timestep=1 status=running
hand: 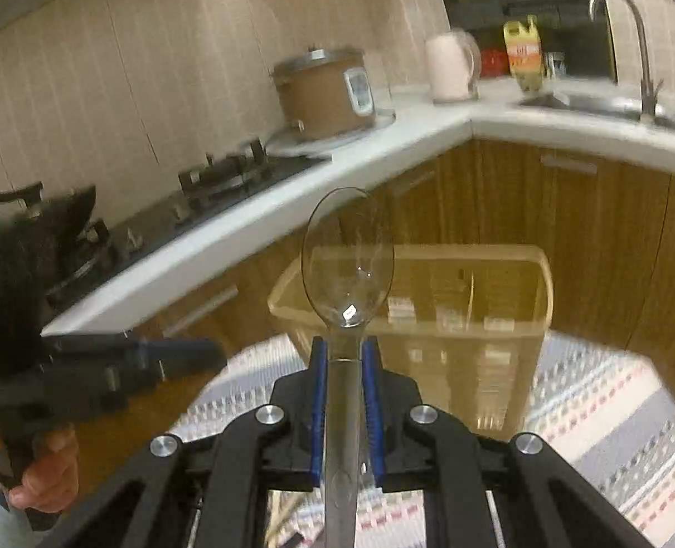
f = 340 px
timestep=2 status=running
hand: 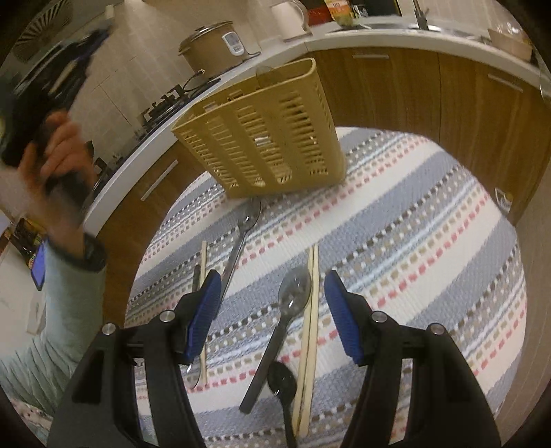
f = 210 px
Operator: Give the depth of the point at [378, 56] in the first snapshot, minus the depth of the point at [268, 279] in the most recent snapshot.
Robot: 95.6 centimetres
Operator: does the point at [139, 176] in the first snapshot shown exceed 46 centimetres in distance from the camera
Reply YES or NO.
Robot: YES
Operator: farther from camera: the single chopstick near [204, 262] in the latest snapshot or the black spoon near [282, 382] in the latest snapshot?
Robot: The single chopstick
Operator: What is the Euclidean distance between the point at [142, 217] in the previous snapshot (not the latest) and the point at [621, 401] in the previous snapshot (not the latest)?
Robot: 93.7 centimetres
